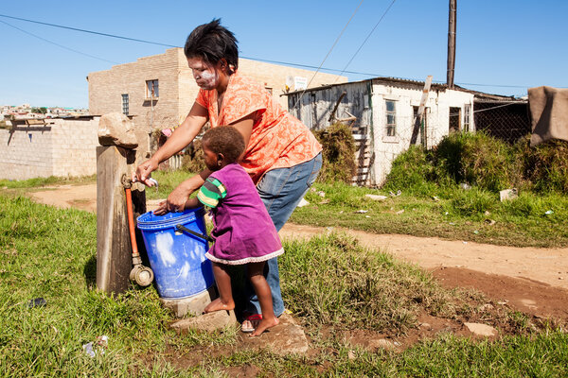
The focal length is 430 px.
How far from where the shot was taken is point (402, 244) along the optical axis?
5723mm

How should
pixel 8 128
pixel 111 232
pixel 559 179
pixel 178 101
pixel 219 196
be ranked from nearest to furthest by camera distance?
pixel 219 196 < pixel 111 232 < pixel 559 179 < pixel 8 128 < pixel 178 101

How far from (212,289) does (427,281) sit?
184 cm

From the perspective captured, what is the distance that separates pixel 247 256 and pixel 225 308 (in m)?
0.49

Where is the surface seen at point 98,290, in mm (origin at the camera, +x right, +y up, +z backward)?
(-1325, -729, -3045)

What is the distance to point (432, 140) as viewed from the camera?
13711mm

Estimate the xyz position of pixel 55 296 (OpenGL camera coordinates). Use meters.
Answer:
(-1.83, -0.86, -3.41)

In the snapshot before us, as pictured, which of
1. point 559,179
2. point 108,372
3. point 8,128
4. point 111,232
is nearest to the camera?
point 108,372

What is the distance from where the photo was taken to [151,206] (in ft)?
28.2

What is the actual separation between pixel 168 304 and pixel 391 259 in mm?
2126

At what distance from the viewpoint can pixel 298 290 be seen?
132 inches

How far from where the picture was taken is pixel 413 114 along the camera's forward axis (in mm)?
13859

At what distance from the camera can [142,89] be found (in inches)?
945

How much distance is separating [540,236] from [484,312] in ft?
10.8

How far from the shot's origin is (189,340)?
106 inches

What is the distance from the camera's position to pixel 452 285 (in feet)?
12.8

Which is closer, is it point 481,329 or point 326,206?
point 481,329

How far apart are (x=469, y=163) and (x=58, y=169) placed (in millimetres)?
15044

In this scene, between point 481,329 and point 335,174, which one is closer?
point 481,329

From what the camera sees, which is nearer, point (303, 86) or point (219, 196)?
point (219, 196)

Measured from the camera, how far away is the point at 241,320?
3.05 m

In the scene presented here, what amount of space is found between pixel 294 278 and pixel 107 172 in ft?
5.52

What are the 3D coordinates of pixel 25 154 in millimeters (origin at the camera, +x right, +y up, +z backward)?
(-10938, 1460, -17969)
